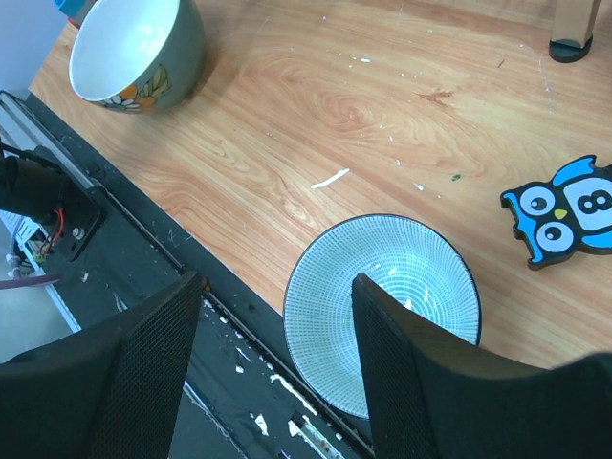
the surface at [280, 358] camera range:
31 cm
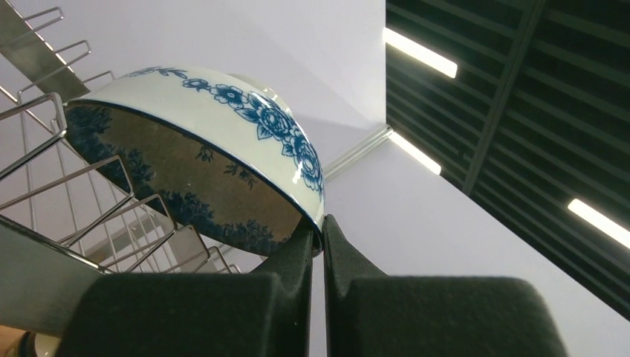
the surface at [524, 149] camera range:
198 cm
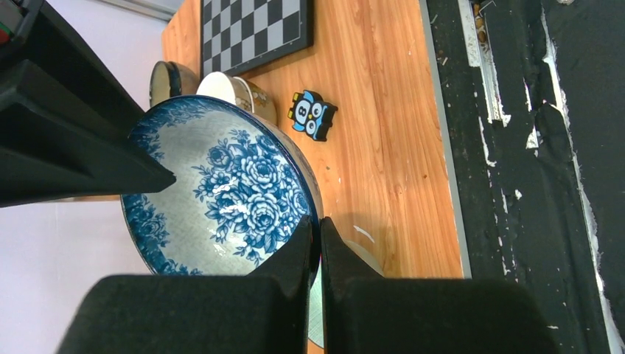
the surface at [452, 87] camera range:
30 cm
